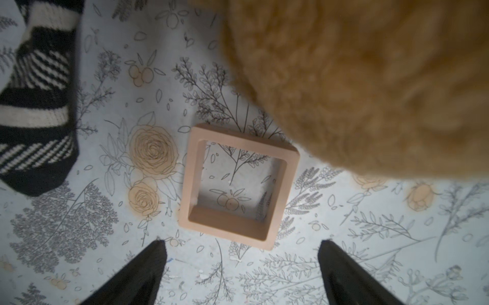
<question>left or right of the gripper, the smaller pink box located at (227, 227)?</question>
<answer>left</answer>
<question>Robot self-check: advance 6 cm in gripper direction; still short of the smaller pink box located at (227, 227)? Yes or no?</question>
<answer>no</answer>
